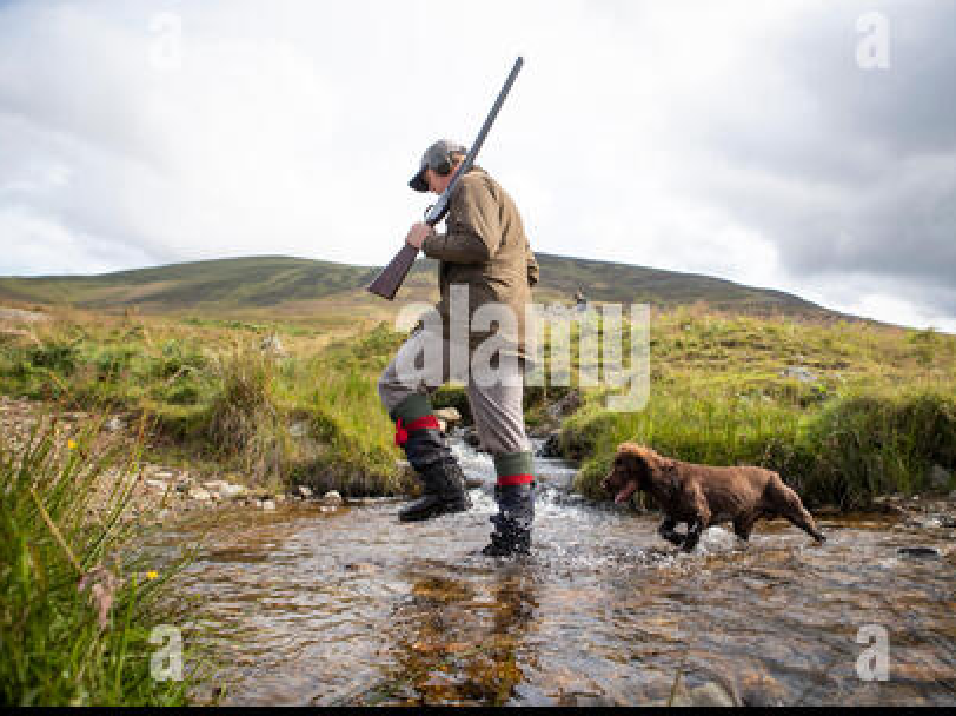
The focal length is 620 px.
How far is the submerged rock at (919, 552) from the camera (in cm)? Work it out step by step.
Endpoints: (897, 551), (939, 553)
Real span ≈ 35.4 cm
Apparent span = √((939 - 897)² + (553 - 551)²) = 42 px
Depth = focal length × real span / apparent span = 620 × 35.4 / 42 = 522.6 cm
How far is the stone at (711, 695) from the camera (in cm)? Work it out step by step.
Endpoints: (692, 699), (737, 700)
Real span ≈ 19.4 cm
Apparent span = √((737 - 692)² + (700 - 699)²) = 45 px
Depth = focal length × real span / apparent span = 620 × 19.4 / 45 = 267.3 cm
